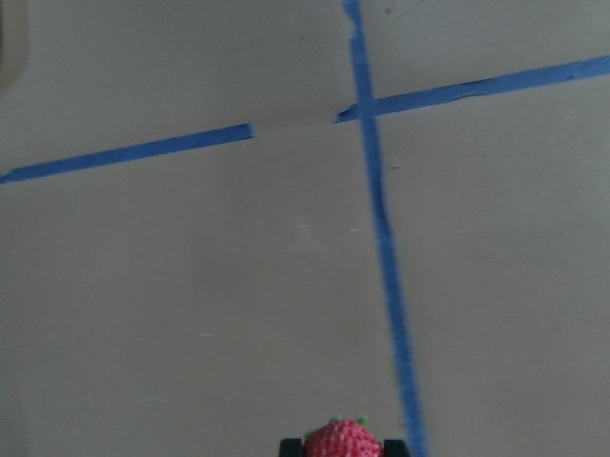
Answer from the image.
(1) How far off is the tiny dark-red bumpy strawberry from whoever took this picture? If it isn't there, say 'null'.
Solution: That's 14.0cm.
